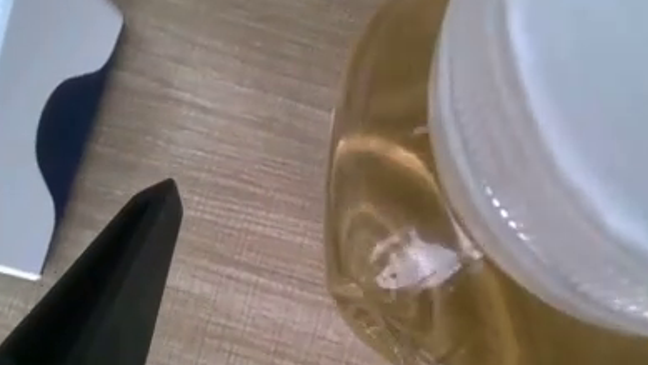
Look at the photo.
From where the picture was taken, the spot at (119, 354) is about 9.0 centimeters away.
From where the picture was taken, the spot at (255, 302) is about 20.4 centimeters away.
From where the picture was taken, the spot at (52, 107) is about 18.8 centimeters away.
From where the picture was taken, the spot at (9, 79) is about 16.5 centimeters away.
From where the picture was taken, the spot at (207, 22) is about 23.2 centimeters away.
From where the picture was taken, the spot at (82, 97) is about 20.3 centimeters away.
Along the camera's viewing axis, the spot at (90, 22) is 19.8 centimeters out.
